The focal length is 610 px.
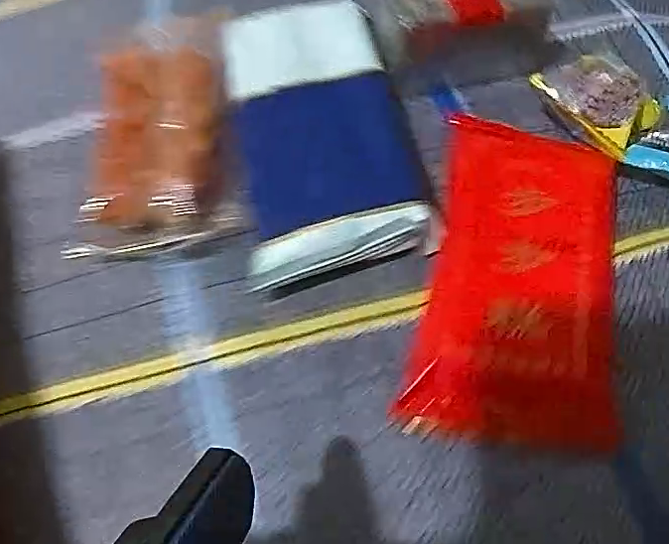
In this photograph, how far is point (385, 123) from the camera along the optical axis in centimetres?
19.3

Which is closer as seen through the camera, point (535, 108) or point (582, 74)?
point (582, 74)

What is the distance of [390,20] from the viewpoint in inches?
7.77

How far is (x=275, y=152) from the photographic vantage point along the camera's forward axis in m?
0.191

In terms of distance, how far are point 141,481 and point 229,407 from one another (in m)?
0.034

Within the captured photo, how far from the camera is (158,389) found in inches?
6.73

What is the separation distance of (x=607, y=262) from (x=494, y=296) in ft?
0.123

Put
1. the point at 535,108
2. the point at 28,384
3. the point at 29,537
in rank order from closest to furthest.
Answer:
1. the point at 29,537
2. the point at 28,384
3. the point at 535,108

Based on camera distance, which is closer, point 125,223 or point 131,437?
point 131,437

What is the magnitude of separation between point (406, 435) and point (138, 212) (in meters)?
0.104

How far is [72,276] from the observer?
0.629ft

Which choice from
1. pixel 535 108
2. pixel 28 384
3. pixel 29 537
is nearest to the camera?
pixel 29 537

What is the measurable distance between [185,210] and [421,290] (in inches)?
3.02

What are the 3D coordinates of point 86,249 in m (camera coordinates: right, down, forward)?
(-0.085, -0.008, 0.196)

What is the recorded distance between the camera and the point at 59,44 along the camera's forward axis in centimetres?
25.3

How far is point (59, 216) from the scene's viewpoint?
204 millimetres

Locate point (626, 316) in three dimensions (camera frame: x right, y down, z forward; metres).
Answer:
(0.089, 0.014, 0.171)

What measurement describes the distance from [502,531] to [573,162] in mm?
117

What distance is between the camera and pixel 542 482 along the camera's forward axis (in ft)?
0.490

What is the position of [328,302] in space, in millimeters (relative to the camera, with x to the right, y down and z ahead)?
(-2, 9, 181)

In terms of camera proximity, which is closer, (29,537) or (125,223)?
(29,537)

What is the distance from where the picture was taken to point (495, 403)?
0.152 m

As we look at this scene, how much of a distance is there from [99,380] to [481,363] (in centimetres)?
11.2
